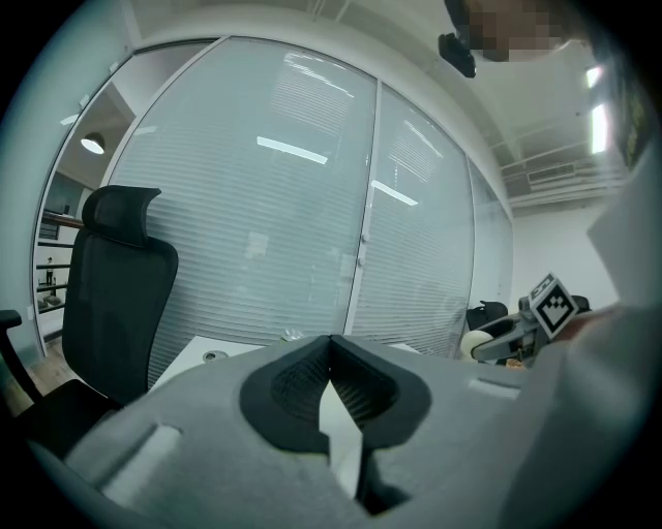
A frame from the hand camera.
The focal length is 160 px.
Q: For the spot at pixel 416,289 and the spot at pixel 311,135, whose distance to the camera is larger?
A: spot at pixel 416,289
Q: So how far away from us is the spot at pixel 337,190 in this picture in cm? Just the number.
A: 57.6
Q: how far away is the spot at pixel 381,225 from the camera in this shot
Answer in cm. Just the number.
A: 64.6
